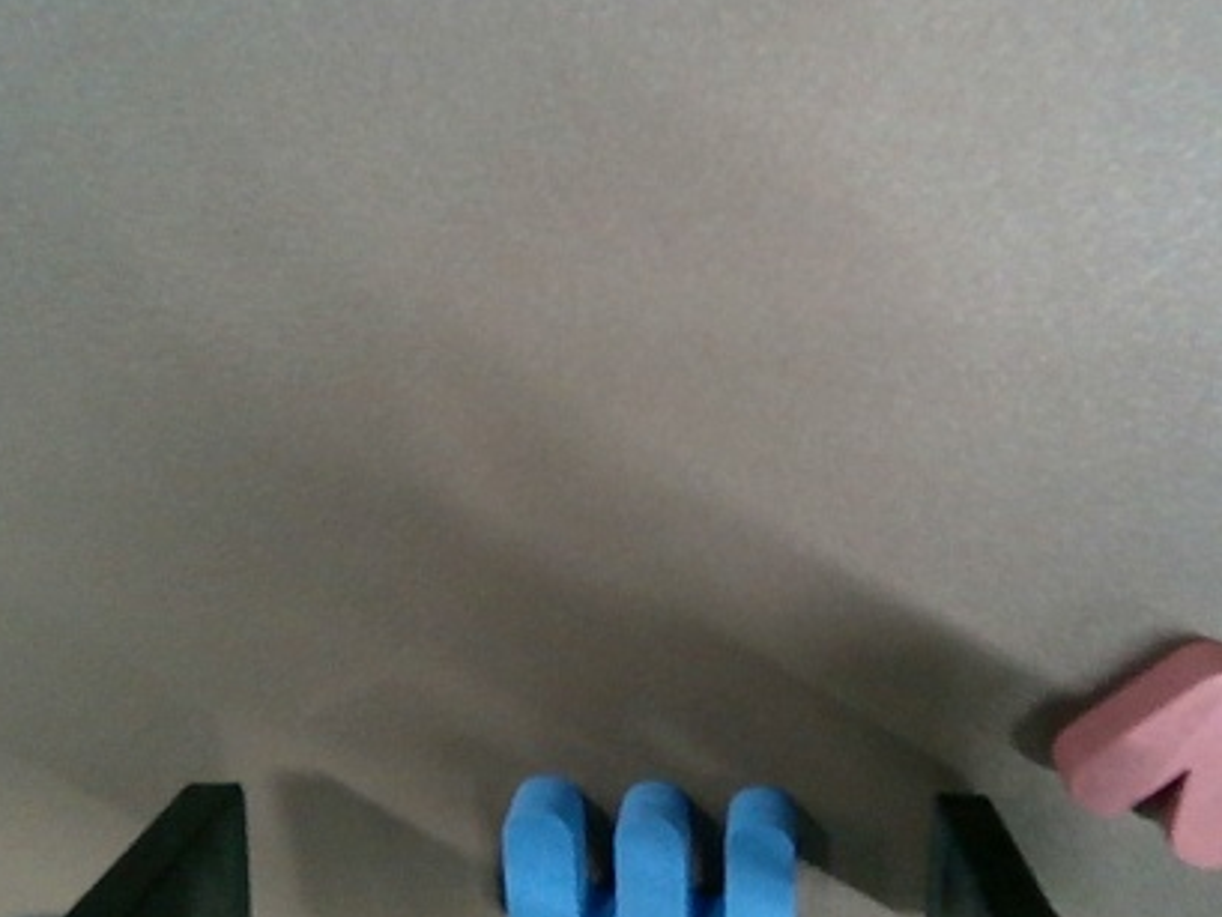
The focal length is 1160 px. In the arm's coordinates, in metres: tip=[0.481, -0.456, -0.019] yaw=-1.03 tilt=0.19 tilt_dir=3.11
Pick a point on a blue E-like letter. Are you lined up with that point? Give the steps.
Blue E-like letter: pixel (649, 882)
Spot straight below the gripper: (591, 850)
Offset right in the picture ≈ 0.011 m
Offset up in the picture ≈ 0.009 m, ignoring height (the point only appears below the landing spot because of the viewpoint)
Picture right, in the arm's axes = (cos(yaw), sin(yaw)) = (cos(-1.03), sin(-1.03)) = (0.515, -0.857)
Picture up, in the arm's axes = (-sin(yaw), cos(yaw)) = (0.857, 0.515)
Move = offset right · picture right + offset up · picture up = 0.011 · (0.515, -0.857) + 0.009 · (0.857, 0.515) = (0.013, -0.005) m
Target = tip + move = (0.481, -0.456) + (0.013, -0.005) = (0.494, -0.461) m
Length of the move = √(0.013² + (-0.005)²) = 0.014 m
Lined up (within 0.02 m)? 0.014 < 0.02, so yes
